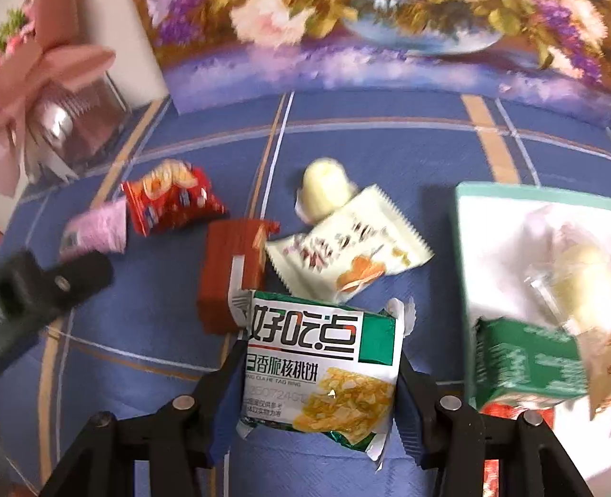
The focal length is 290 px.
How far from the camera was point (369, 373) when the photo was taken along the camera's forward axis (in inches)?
3.51

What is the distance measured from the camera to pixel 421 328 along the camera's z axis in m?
0.163

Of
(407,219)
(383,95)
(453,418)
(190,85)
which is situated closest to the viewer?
(453,418)

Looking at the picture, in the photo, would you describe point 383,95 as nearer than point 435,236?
No

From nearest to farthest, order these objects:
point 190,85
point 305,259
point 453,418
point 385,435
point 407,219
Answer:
1. point 453,418
2. point 385,435
3. point 305,259
4. point 407,219
5. point 190,85

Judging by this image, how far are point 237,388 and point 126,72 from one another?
1.616 ft

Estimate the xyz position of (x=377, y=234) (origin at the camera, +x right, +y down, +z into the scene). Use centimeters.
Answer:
(4.5, -0.9, 18.1)

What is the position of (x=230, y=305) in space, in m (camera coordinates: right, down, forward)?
(-0.045, 0.033, 0.168)

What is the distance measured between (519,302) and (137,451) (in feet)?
0.695

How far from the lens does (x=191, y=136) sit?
0.302 m

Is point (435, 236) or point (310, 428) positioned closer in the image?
point (310, 428)

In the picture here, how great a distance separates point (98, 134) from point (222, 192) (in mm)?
271

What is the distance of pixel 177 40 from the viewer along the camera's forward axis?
0.827 feet

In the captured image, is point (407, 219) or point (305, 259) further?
point (407, 219)

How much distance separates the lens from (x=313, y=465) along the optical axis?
0.446 feet

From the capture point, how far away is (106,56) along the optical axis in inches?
7.74

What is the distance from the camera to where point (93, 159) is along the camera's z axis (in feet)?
1.108

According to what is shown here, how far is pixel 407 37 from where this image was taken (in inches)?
8.92

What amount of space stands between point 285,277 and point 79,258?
0.120 meters

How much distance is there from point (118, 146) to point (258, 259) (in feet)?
1.092

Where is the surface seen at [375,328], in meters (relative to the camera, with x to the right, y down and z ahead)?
(0.024, 0.027, 0.096)

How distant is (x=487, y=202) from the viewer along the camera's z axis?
0.578ft

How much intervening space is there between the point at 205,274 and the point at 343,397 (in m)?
0.122
